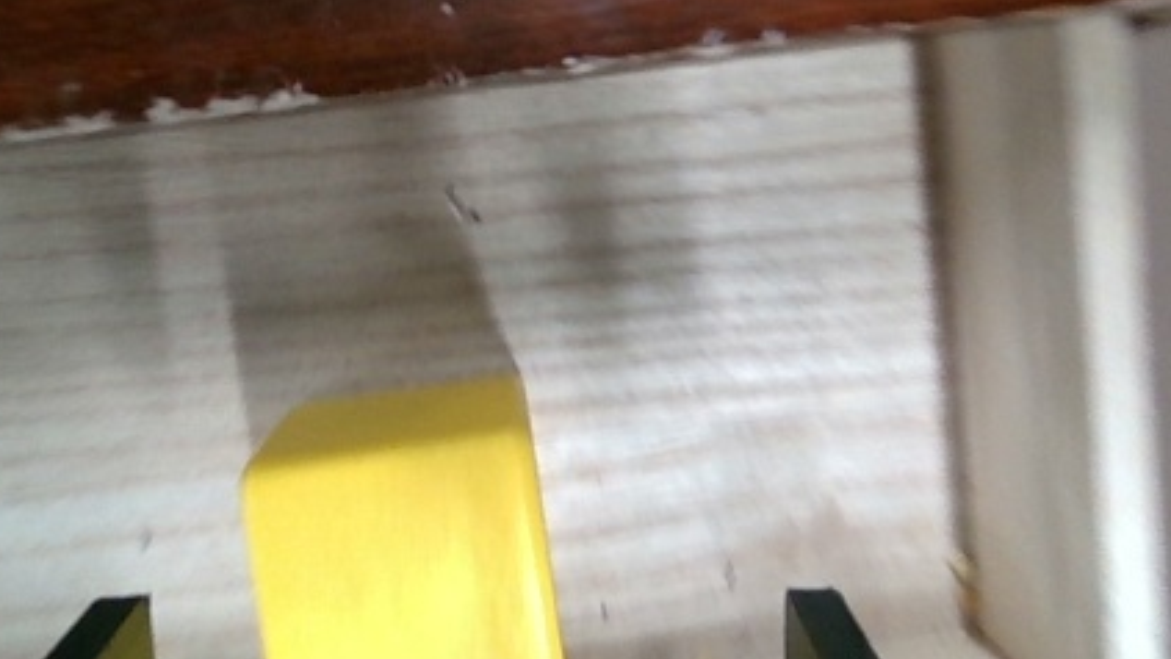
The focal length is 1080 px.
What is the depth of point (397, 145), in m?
0.229
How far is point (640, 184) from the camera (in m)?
0.231
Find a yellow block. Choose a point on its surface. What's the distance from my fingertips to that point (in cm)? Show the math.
Where the fingertips would meet: pixel (470, 610), depth ~ 16.4 cm
Yellow block: pixel (397, 527), depth ~ 18.0 cm
Forward = object depth - fingertip depth = 18.0 - 16.4 = 1.6 cm
Right of the fingertips ~ -1.3 cm
Down from the fingertips ~ -0.8 cm
Straight-line distance = sqrt(forward**2 + right**2 + down**2) = sqrt(1.6**2 + (-1.3)**2 + (-0.8)**2) = 2.2 cm
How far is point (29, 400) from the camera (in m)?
0.227
